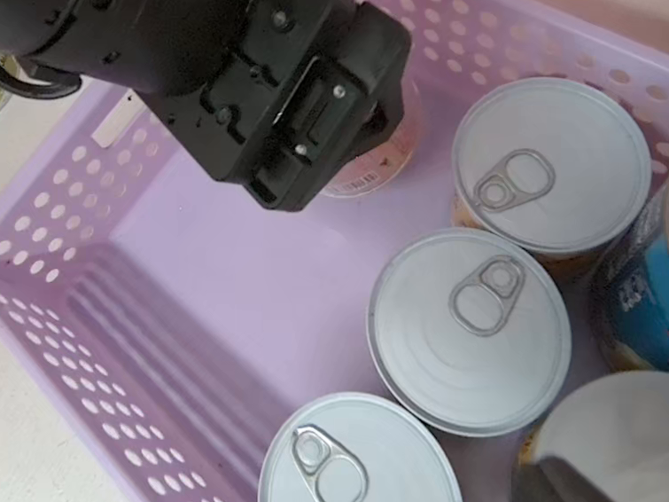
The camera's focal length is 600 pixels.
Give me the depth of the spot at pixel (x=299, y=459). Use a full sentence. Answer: The camera is separated from the spot at pixel (x=299, y=459) by 9.9 in.
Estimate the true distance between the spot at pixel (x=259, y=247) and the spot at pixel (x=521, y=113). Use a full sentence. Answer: The spot at pixel (x=259, y=247) and the spot at pixel (x=521, y=113) sit about 6.1 in from each other.
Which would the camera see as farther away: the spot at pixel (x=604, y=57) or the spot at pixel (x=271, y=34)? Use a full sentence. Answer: Between the spot at pixel (x=604, y=57) and the spot at pixel (x=271, y=34), the object deeper in the scene is the spot at pixel (x=604, y=57).
